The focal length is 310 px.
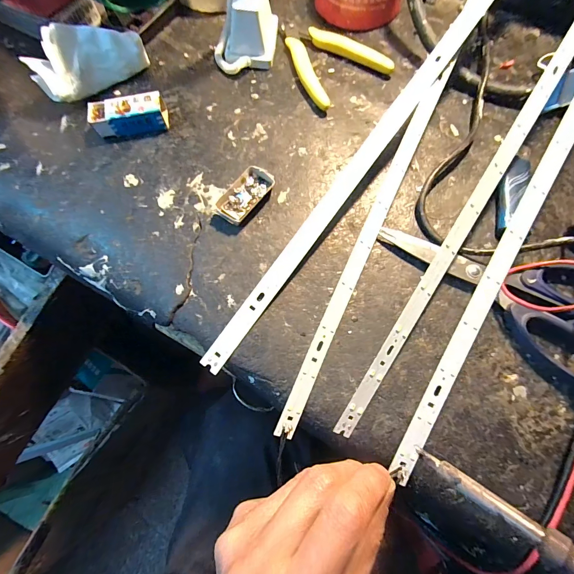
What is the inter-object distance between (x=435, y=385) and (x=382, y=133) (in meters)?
0.187

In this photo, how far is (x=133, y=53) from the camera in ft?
0.920

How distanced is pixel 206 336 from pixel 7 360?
0.811 ft

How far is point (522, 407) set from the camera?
8.07 inches

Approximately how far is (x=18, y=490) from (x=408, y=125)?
3.615 ft

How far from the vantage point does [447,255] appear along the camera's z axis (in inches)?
8.37

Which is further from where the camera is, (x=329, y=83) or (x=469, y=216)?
(x=329, y=83)

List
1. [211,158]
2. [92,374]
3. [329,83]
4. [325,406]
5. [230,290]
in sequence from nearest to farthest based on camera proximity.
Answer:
[325,406], [230,290], [211,158], [329,83], [92,374]

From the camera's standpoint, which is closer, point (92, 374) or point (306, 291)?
point (306, 291)

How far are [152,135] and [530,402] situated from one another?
35.7cm

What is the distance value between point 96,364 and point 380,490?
724mm

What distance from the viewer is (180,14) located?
0.322 meters

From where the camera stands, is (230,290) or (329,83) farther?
(329,83)

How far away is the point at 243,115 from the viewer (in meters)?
0.280

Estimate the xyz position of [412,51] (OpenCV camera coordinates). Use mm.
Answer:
(122, -230, 304)

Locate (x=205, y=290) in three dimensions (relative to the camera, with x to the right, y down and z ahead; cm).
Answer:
(-6.1, 0.3, 23.2)

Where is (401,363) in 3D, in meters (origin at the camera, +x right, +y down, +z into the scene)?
(0.079, 0.053, 0.216)

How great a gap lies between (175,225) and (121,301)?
2.88 inches

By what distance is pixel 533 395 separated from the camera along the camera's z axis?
207mm

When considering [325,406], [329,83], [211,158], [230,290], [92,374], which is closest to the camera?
[325,406]

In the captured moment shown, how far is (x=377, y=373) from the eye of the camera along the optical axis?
0.205m

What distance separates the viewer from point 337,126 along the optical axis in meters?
0.277

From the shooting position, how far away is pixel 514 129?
0.220 m
